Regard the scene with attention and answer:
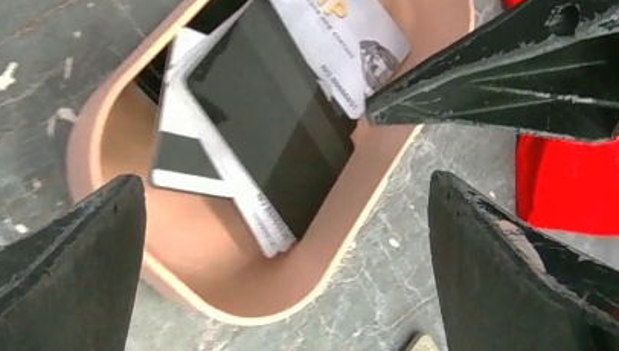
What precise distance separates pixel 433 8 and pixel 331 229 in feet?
0.397

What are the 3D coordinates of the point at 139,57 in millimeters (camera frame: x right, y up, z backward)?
(-55, 38, -210)

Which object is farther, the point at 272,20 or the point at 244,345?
the point at 244,345

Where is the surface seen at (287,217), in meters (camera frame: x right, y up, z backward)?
(-0.009, -0.016, -0.259)

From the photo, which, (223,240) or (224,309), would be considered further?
(223,240)

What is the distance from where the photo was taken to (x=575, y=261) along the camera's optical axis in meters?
0.096

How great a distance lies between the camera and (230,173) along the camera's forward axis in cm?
23.7

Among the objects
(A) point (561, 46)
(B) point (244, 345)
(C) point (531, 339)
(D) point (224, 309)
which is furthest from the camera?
(B) point (244, 345)

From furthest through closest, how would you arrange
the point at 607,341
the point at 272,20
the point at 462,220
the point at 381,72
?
the point at 381,72 → the point at 272,20 → the point at 462,220 → the point at 607,341

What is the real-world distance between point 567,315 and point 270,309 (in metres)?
0.162

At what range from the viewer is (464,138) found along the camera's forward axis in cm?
34.6

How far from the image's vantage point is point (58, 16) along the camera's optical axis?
233 mm

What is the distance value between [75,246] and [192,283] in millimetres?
148

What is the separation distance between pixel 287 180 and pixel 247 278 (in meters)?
0.040

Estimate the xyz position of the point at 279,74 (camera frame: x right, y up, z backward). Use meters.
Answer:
(-0.012, 0.039, -0.251)

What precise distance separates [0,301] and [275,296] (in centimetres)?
16.3

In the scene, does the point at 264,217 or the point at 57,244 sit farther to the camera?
the point at 264,217

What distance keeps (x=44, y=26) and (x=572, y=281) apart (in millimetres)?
204

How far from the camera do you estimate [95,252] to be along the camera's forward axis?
0.365ft

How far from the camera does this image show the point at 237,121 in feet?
0.772

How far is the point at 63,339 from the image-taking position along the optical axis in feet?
0.318

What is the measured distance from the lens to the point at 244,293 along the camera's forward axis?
245mm

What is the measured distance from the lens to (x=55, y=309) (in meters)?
0.094
